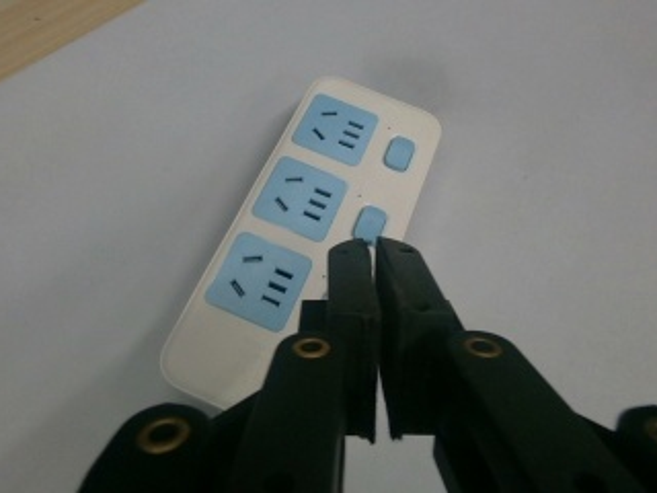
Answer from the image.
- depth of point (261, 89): 0.26m
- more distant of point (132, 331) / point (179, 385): point (132, 331)
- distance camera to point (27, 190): 0.22m
